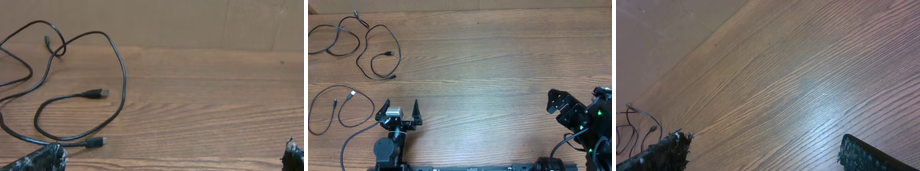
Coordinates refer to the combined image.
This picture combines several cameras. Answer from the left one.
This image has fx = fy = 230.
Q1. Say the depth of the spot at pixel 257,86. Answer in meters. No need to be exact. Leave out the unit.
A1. 0.45

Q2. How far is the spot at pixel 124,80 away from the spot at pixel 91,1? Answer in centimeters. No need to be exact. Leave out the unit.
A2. 25

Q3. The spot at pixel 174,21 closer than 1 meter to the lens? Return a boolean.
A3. true

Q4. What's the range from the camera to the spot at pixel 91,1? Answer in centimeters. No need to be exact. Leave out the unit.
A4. 57

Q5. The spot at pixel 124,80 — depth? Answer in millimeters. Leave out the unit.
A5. 452

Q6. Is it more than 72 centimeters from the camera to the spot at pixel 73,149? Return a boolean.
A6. false

